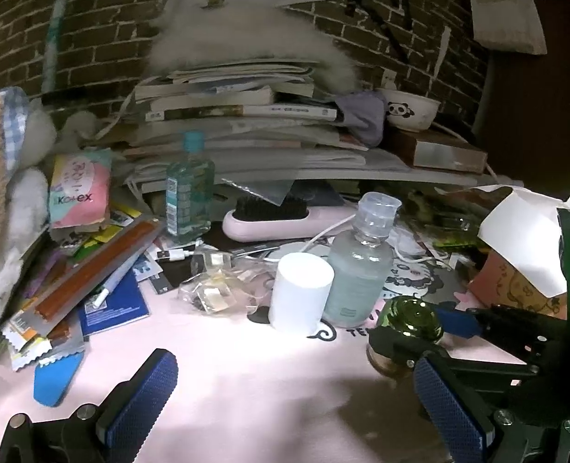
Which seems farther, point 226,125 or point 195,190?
point 226,125

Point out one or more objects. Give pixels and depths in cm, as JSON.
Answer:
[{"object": "white cylinder", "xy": [300, 292], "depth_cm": 18.1}, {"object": "cluttered desk", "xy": [246, 401], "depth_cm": 14.8}]

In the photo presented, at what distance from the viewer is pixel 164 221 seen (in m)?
0.287

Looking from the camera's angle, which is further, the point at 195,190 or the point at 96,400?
the point at 195,190

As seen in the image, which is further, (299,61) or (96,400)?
(299,61)

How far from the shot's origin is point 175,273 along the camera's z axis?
239 mm

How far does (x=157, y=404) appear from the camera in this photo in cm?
8.0

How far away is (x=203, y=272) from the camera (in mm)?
233

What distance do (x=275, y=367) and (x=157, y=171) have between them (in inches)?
9.93

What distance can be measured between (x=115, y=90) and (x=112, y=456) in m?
0.687

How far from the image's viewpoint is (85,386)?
0.128m

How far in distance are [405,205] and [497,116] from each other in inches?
22.49

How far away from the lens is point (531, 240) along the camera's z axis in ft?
0.612

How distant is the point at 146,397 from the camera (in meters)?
0.074

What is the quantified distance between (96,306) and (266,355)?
5.46 inches

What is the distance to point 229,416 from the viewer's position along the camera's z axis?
5.39 inches

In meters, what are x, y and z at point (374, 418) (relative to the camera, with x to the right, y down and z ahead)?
(0.057, 0.117, 0.146)

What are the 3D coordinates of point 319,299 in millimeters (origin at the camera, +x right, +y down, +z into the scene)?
(23, 45, 186)
